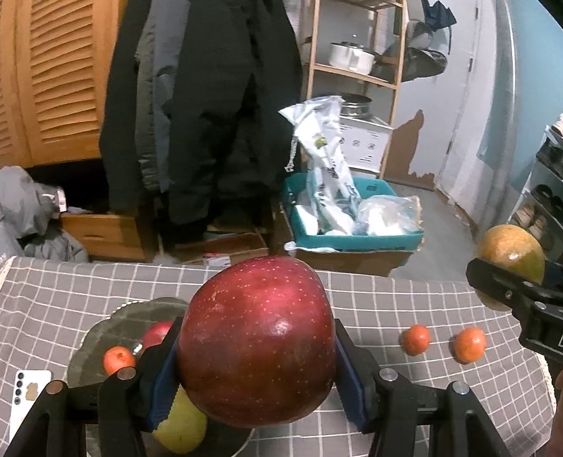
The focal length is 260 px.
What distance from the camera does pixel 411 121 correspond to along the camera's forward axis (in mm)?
1529

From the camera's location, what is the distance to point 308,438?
22.0cm

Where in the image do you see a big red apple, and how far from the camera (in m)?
[258,342], 0.069 m

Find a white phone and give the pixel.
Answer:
(27, 397)

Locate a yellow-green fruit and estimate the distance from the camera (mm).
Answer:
(183, 429), 185 mm

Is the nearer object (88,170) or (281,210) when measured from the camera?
(281,210)

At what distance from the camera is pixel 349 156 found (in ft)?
2.656

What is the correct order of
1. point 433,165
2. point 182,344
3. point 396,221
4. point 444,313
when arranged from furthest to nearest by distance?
point 433,165, point 396,221, point 444,313, point 182,344

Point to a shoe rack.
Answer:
(562, 183)

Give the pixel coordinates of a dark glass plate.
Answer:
(108, 337)

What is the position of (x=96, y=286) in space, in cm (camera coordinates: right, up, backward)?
(-30.3, -9.0, -34.8)

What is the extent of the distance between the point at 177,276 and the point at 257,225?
0.561 metres

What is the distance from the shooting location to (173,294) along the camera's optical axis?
0.363 m

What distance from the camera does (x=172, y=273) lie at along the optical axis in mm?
390

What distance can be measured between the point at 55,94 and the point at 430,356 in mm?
1056

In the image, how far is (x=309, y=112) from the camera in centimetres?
53.7

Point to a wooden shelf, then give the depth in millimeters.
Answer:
(356,72), 707 millimeters

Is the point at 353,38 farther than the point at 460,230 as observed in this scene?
No

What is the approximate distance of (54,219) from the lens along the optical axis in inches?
26.59

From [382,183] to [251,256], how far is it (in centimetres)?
48.3

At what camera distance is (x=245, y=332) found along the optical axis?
7.0 centimetres

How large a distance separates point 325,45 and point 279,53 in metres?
0.487

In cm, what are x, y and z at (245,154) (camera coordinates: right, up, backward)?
(-8.9, 18.8, -64.7)
